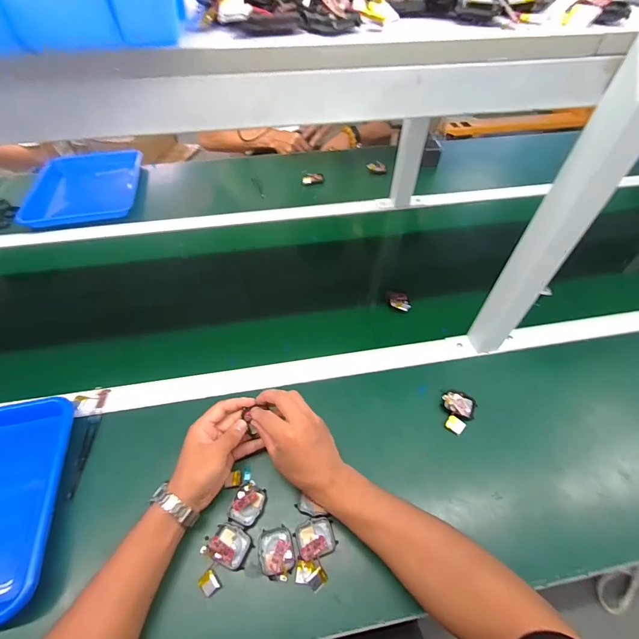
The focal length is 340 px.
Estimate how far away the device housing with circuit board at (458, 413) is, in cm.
51.1
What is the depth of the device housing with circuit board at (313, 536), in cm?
41.0
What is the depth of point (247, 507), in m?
0.422
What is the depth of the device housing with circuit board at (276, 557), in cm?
39.9
